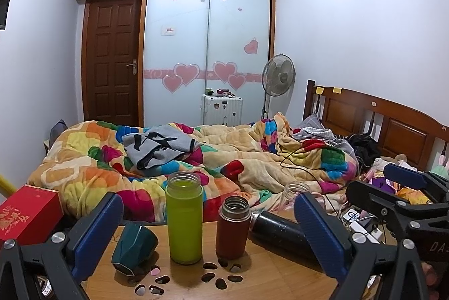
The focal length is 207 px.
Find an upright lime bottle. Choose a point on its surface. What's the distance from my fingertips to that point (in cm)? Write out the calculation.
Where the fingertips would meet: at (209, 189), depth ~ 13.1 cm
Upright lime bottle: at (183, 216), depth ~ 30.5 cm
Ahead = object depth - fingertip depth = 30.5 - 13.1 = 17.4 cm
Right of the fingertips ~ -4.0 cm
Down from the fingertips ~ 9.3 cm
Straight-line distance = sqrt(ahead**2 + right**2 + down**2) = sqrt(17.4**2 + (-4.0)**2 + 9.3**2) = 20.1 cm
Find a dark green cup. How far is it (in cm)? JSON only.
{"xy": [134, 248], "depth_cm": 29.5}
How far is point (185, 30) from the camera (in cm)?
202.7
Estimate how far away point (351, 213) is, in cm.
70.7
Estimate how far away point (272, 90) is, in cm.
189.8
